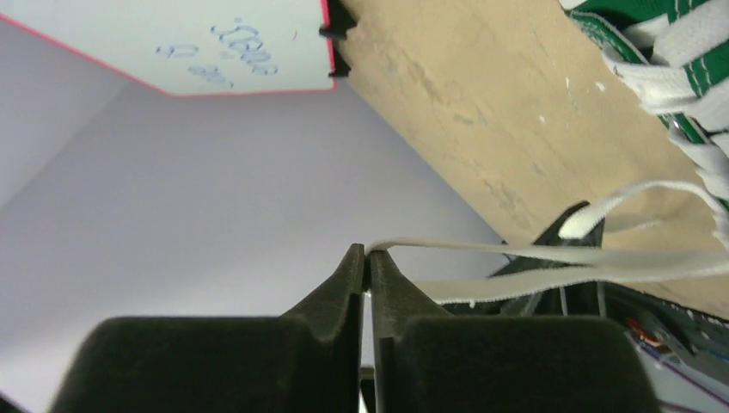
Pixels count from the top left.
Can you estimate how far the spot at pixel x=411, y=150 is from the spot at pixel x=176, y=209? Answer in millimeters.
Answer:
469
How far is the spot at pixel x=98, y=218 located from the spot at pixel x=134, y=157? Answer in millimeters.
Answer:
133
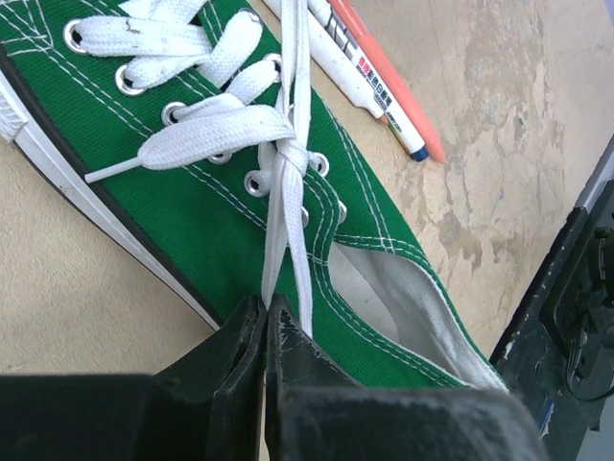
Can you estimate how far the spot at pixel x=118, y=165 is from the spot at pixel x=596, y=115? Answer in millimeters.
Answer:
465
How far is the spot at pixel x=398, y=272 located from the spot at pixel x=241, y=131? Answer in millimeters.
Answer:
75
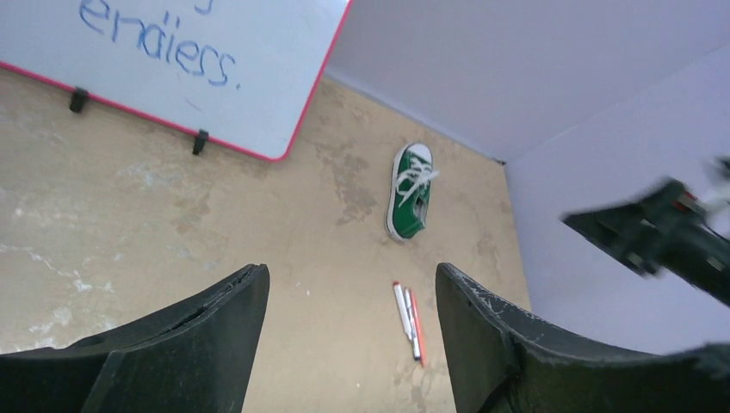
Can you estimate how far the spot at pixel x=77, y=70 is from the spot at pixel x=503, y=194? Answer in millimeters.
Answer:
963
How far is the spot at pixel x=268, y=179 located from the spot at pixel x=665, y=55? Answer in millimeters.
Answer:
884
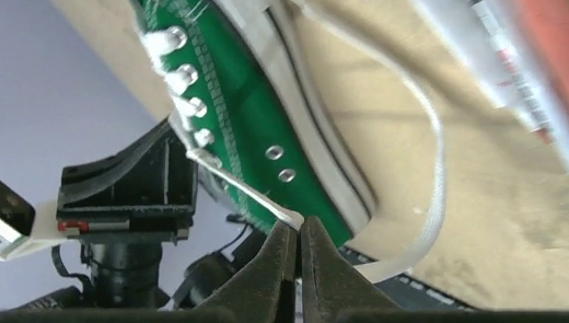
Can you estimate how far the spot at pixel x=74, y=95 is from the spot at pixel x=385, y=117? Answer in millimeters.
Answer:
663
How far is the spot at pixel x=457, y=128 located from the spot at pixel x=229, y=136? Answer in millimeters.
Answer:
109
